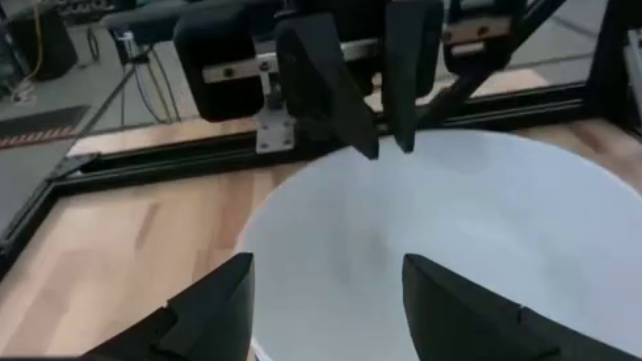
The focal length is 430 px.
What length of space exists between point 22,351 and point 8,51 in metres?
3.94

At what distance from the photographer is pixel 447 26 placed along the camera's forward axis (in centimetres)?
24.3

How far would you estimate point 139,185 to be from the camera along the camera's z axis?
0.54 meters

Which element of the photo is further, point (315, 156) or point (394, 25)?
point (315, 156)

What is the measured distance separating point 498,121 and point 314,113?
0.41m

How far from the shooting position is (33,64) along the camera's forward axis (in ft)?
11.16

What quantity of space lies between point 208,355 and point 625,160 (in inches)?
21.41

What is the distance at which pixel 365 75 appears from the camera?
0.799 ft

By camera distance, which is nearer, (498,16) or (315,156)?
(498,16)

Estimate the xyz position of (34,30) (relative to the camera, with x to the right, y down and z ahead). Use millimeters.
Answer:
(-2299, -1205, 3270)

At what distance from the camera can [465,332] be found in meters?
0.07

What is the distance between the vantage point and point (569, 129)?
0.54 m

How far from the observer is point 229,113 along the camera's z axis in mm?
242

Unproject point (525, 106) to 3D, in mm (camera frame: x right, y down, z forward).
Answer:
(265, -95, 576)

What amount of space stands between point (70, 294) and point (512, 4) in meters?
0.42

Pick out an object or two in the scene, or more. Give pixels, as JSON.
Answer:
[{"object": "white bowl", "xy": [483, 259]}]

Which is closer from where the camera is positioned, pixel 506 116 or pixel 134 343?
pixel 134 343

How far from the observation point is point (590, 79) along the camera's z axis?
1.849ft
